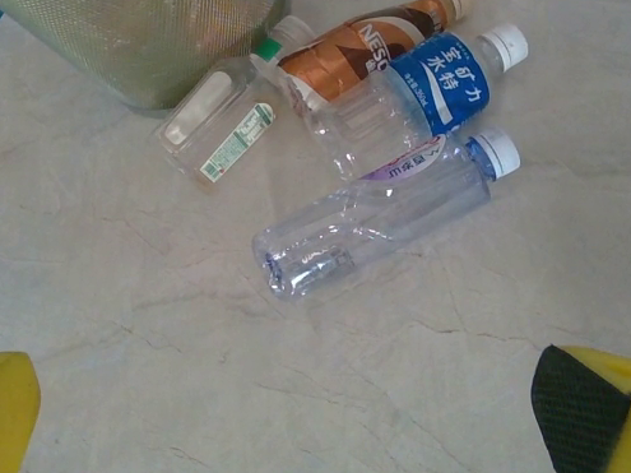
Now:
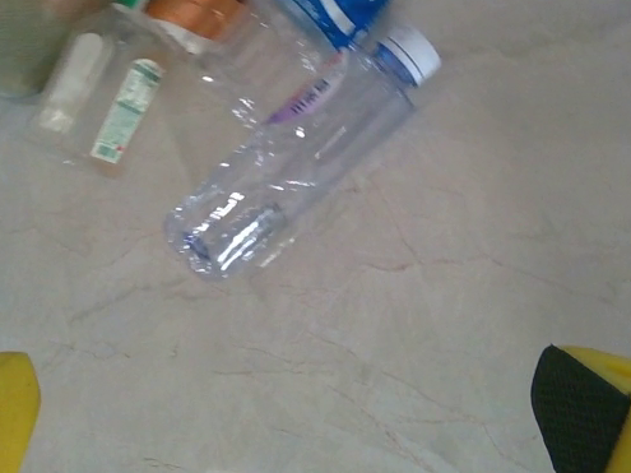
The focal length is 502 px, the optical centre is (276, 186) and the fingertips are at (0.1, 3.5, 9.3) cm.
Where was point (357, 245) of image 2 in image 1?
[412, 302]
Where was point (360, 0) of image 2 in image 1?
[463, 100]
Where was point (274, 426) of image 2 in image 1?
[300, 446]
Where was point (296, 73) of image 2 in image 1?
[395, 145]
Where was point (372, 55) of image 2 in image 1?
[465, 145]
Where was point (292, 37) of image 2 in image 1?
[400, 115]
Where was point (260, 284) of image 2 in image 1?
[317, 316]
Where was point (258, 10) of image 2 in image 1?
[375, 88]
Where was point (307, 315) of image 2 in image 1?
[354, 353]
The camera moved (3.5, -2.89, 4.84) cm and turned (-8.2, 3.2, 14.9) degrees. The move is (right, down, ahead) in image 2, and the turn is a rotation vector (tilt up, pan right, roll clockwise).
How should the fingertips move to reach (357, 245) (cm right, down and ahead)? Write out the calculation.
Match in image 1: (412, 302)
Lens distortion: small
Corrected for the turn = (412, 302) rotated by (8.2, -3.2, -14.9) degrees = (396, 194)
Shift in y = 194 - 245 = -51 px
Pixels from centre = 194 - 186 = 8 px
Depth = (focal length * move down - pixels from centre * move ahead) / shift = (502 * (-2.89) - 8 * 4.84) / (-51) = (-1450.78 - 38.72) / (-51) = -1489.5 / (-51) = 29.2 cm
Right of the camera = (x - centre x) * depth / focal length = (357 - 276) * 29.2 / 502 = 4.7 cm
Down from the camera = (y - centre y) * depth / focal length = (245 - 186) * 29.2 / 502 = 3.4 cm
From the fingertips = (right, down, depth) - fingertips = (4.7, 3.4, 29.2) - (0.1, 3.5, 9.3) = (4.6, -0.1, 19.9) cm
If I closed now, would that point be between the fingertips? no
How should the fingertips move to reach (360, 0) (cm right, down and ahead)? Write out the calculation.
Match in image 1: (463, 100)
Lens distortion: small
Corrected for the turn = (463, 100) rotated by (8.2, -3.2, -14.9) degrees = (401, -17)
Shift in x = 401 - 360 = 41 px
Pixels from centre = 401 - 276 = 125 px
Depth = (focal length * move right - pixels from centre * move ahead) / shift = (502 * 3.5 - 125 * 4.84) / 41 = (1757 - 605) / 41 = 1152 / 41 = 28.1 cm
Right of the camera = (x - centre x) * depth / focal length = (360 - 276) * 28.1 / 502 = 4.7 cm
Down from the camera = (y - centre y) * depth / focal length = (0 - 186) * 28.1 / 502 = -10.4 cm
From the fingertips = (right, down, depth) - fingertips = (4.7, -10.4, 28.1) - (0.1, 3.5, 9.3) = (4.6, -13.9, 18.8) cm
If I closed now, would that point be between the fingertips? no
